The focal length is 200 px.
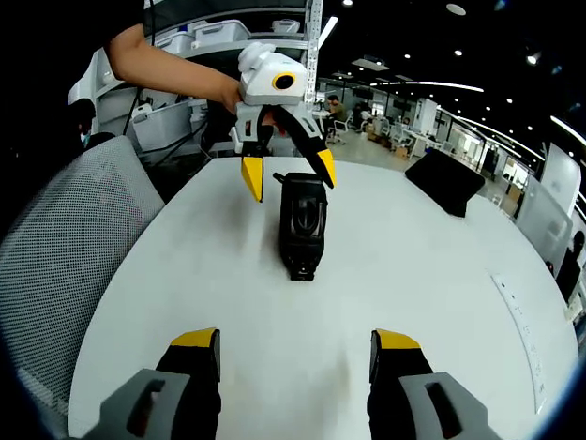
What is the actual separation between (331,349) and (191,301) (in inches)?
5.26

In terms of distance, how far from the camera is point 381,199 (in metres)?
0.371

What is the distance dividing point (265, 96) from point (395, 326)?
285mm

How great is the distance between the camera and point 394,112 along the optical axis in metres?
4.649

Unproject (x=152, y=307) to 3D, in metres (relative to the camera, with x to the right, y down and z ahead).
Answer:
(-0.139, 0.082, 0.145)

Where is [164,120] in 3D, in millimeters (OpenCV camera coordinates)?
(-783, -627, 922)

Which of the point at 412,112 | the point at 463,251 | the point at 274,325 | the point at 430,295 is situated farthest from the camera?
the point at 412,112

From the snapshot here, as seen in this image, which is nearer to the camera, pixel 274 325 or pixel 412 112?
pixel 274 325

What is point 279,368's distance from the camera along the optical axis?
0.118 m

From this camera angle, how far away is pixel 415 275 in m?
0.201

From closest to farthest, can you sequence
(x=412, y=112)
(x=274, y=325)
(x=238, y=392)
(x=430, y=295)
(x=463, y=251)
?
(x=238, y=392)
(x=274, y=325)
(x=430, y=295)
(x=463, y=251)
(x=412, y=112)

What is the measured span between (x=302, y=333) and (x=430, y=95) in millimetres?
6423

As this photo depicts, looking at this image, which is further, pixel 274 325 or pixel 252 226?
pixel 252 226

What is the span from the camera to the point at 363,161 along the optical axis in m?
3.033

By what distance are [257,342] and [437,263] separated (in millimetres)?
249

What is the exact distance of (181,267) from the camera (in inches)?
7.72

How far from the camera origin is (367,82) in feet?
14.802

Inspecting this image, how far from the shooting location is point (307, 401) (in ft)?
0.317

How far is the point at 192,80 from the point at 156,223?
23.3 centimetres

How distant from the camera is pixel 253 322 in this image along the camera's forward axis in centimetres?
15.1

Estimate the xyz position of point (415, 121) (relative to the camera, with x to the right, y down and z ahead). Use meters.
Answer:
(3.399, -2.839, 4.299)

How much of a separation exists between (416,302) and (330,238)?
0.136 m

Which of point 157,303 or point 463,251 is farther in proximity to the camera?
point 463,251
